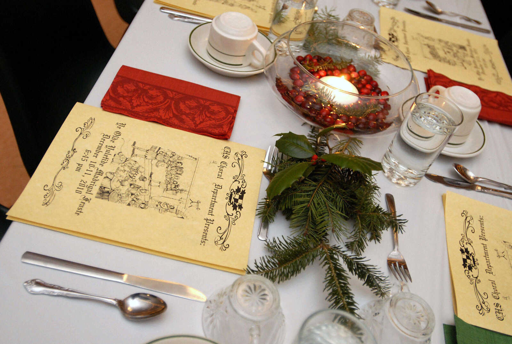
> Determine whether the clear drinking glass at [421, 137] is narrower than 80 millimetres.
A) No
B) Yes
B) Yes
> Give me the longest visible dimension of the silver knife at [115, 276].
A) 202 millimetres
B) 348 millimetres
A) 202 millimetres
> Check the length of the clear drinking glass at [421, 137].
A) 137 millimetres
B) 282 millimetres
A) 137 millimetres
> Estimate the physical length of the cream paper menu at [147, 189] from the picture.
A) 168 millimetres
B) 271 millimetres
B) 271 millimetres
